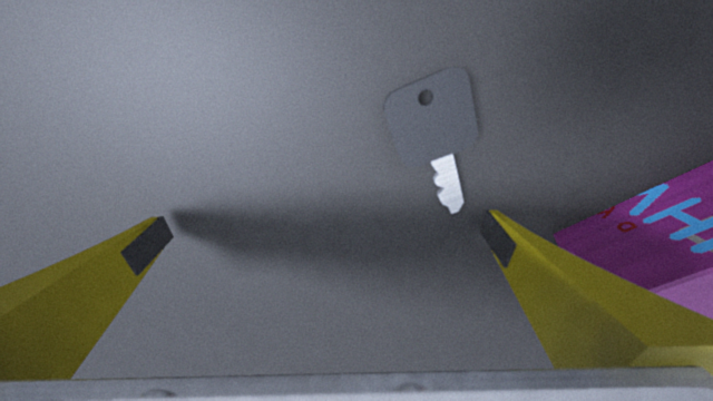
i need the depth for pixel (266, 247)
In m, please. I'd say 0.095 m.
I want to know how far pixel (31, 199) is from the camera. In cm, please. Close to 8.4 cm.
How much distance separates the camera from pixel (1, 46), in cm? Somewhere near 6.2 cm.
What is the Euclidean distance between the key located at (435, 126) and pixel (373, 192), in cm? It's about 2.7 cm.
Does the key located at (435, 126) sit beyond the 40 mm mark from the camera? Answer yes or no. Yes.
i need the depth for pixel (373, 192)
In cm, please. It's roughly 8.3 cm from the lens.
